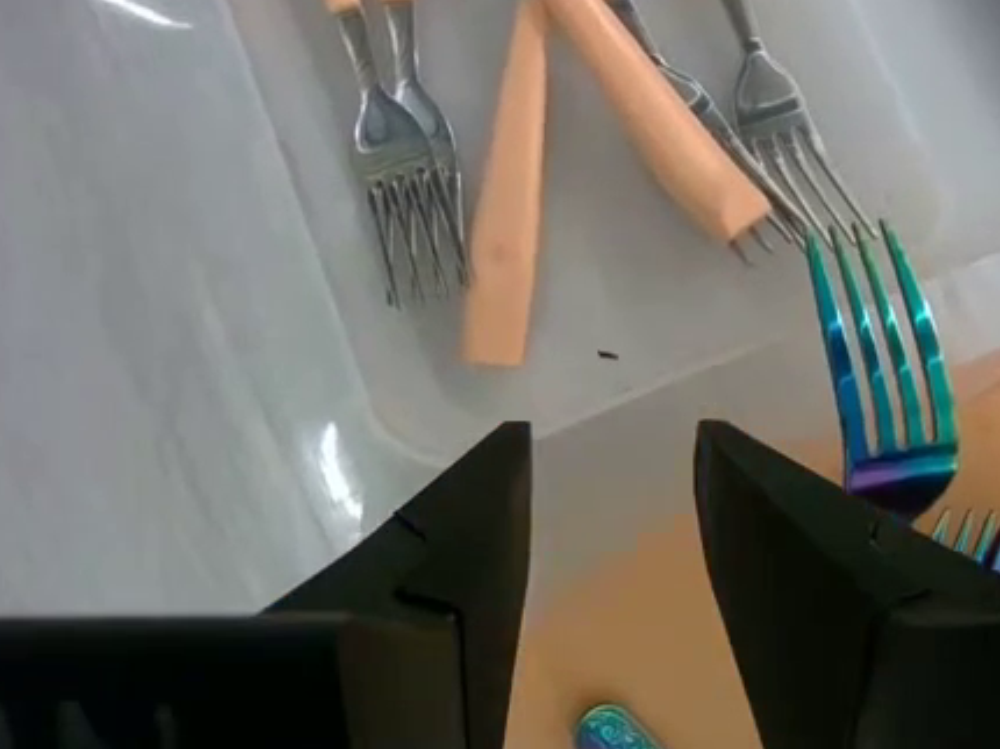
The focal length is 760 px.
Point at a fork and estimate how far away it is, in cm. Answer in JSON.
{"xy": [896, 464], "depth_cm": 15.9}
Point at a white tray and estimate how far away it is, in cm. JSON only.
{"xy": [931, 26], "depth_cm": 22.7}
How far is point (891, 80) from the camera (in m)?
0.235
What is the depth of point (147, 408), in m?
0.221
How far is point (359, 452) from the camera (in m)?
0.222
